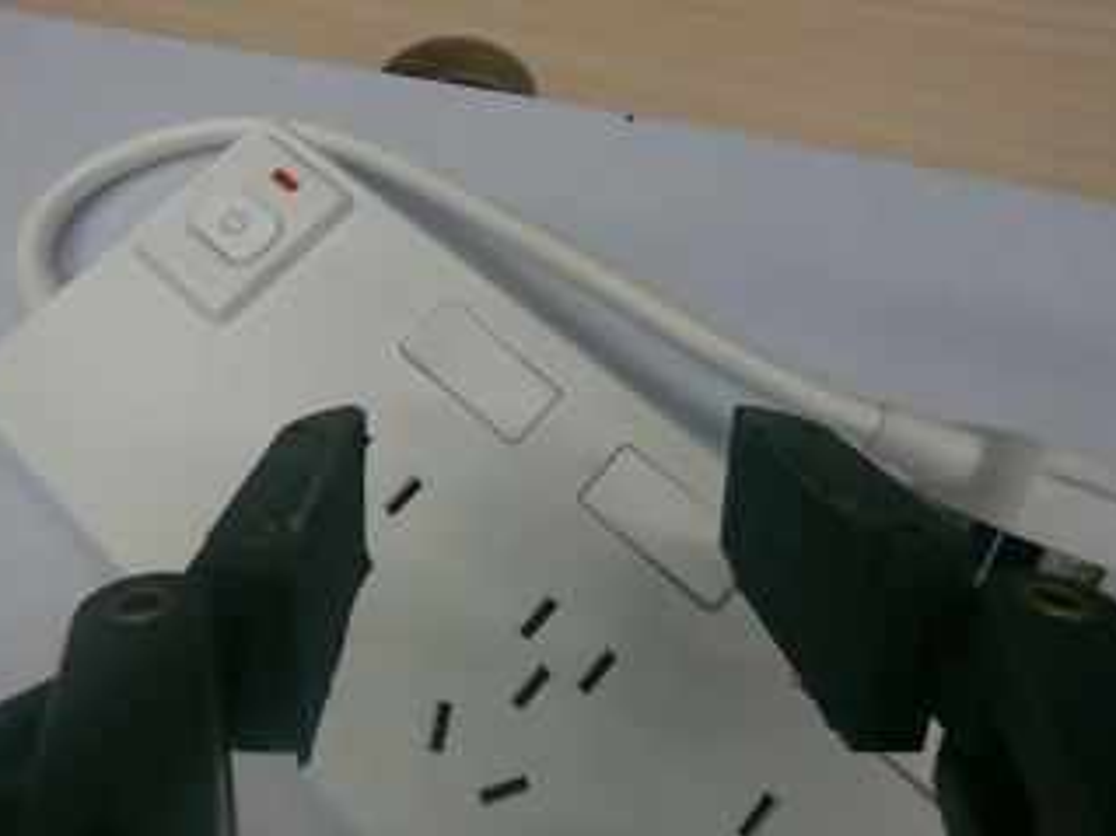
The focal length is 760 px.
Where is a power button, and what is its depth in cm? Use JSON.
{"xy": [236, 222], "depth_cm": 15.3}
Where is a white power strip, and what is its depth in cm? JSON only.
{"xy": [568, 701], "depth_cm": 12.1}
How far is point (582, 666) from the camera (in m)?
0.123
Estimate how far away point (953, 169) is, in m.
0.210
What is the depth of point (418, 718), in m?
0.122
